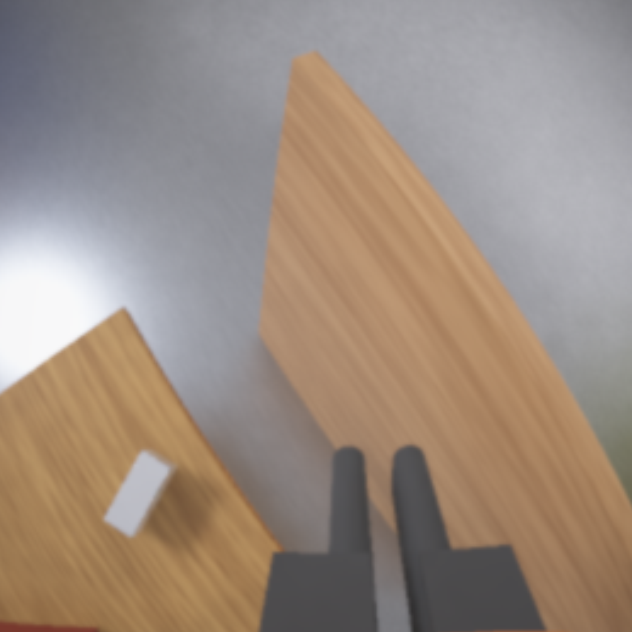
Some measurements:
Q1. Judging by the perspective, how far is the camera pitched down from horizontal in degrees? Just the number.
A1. 73

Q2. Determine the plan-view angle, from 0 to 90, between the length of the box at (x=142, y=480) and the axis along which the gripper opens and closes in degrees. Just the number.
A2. 60

